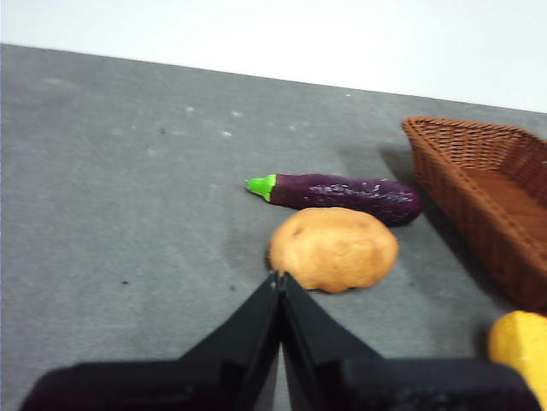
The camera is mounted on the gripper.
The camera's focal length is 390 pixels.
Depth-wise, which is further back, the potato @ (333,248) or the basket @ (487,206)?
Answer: The basket
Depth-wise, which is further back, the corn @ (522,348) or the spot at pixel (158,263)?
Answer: The spot at pixel (158,263)
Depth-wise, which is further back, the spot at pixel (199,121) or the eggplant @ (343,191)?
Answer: The spot at pixel (199,121)
